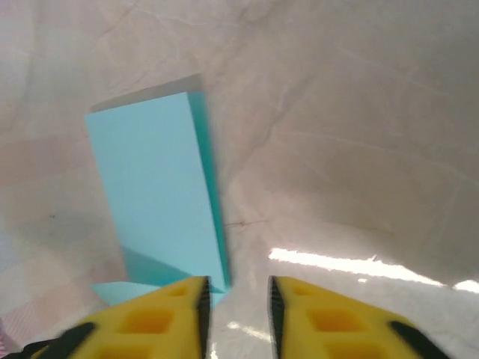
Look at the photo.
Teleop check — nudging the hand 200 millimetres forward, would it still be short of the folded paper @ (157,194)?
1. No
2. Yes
1
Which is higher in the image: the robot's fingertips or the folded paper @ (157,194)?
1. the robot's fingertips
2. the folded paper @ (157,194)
2
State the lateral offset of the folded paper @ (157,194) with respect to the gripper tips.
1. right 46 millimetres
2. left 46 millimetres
2
